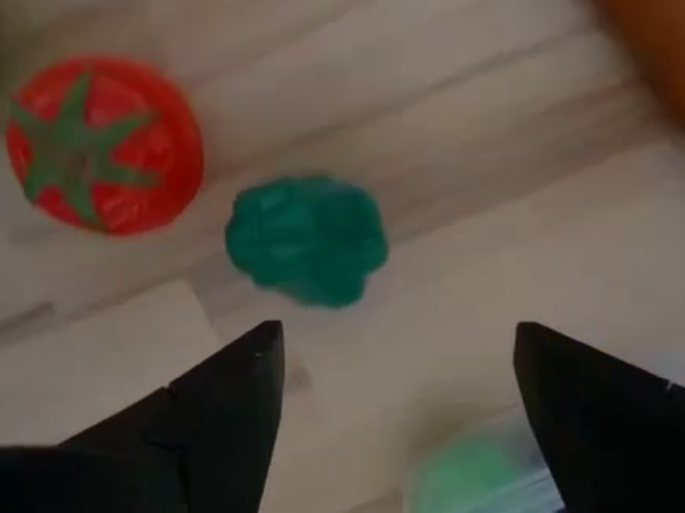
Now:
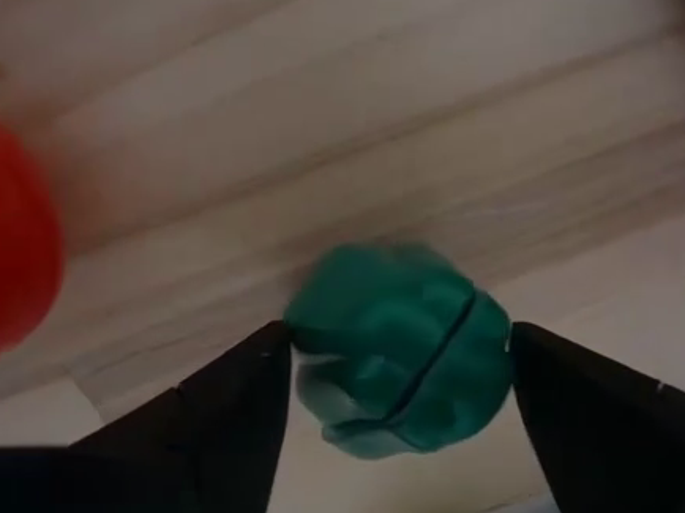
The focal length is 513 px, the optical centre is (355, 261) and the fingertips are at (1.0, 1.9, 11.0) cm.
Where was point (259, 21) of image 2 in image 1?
[317, 32]
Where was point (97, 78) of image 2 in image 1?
[222, 66]
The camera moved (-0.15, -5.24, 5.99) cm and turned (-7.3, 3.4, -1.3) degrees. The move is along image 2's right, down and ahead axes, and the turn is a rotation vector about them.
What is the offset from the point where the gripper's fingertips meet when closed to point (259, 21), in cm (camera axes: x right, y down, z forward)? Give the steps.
Same point in image 1: (317, 32)
Lens distortion: small
Corrected for the turn = (317, 32) rotated by (7.3, -3.4, 1.3) degrees = (289, -55)
Parallax in y = -55 - 21 = -76 px
Pixels from centre = -55 - 261 = -316 px
Depth = (focal length * move down - pixels from centre * move ahead) / parallax = (513 * (-5.24) - (-316) * 5.99) / (-76) = (-2688.12 - (-1892.84)) / (-76) = -795.28 / (-76) = 10.5 cm
Right of the camera = (x - centre x) * depth / focal length = (259 - 355) * 10.5 / 513 = -2.0 cm
Down from the camera = (y - centre y) * depth / focal length = (21 - 261) * 10.5 / 513 = -4.9 cm
From the fingertips = (right, down, depth) - fingertips = (-2.0, -4.9, 10.5) - (1.0, 1.9, 11.0) = (-3.0, -6.8, -0.5) cm
Would the fingertips close on that exact spot? no
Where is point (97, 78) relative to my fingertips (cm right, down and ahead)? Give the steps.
Same point in image 1: (222, 66)
Lens distortion: small
Corrected for the turn = (222, 66) rotated by (7.3, -3.4, 1.3) degrees = (185, -21)
Parallax in y = -21 - 78 = -99 px
Pixels from centre = -21 - 261 = -282 px
Depth = (focal length * move down - pixels from centre * move ahead) / parallax = (513 * (-5.24) - (-282) * 5.99) / (-99) = (-2688.12 - (-1689.18)) / (-99) = -998.94 / (-99) = 10.1 cm
Right of the camera = (x - centre x) * depth / focal length = (97 - 355) * 10.1 / 513 = -5.1 cm
Down from the camera = (y - centre y) * depth / focal length = (78 - 261) * 10.1 / 513 = -3.6 cm
From the fingertips = (right, down, depth) - fingertips = (-5.1, -3.6, 10.1) - (1.0, 1.9, 11.0) = (-6.1, -5.5, -0.9) cm
Would the fingertips close on that exact spot? no
